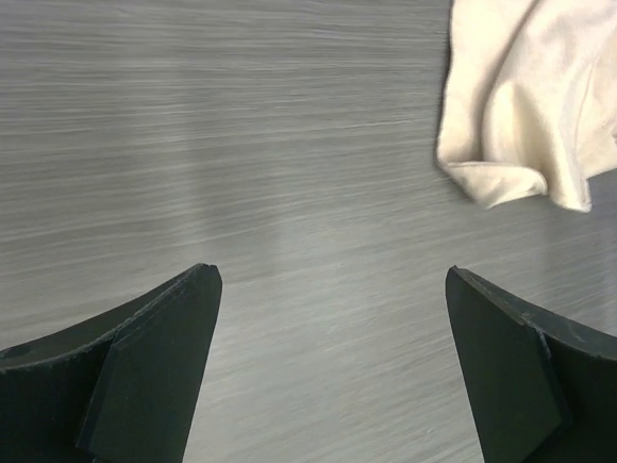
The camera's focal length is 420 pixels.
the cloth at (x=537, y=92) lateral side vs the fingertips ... right
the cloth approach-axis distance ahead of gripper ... 24 centimetres
